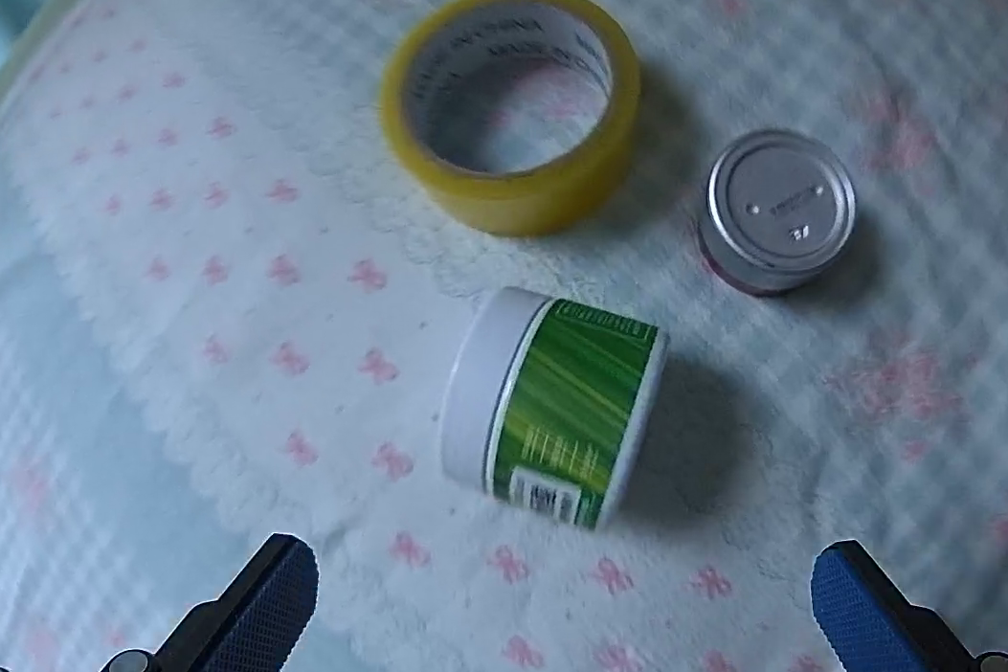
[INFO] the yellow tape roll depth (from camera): 9 inches
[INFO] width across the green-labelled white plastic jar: 2 inches
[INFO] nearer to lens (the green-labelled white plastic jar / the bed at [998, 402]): the green-labelled white plastic jar
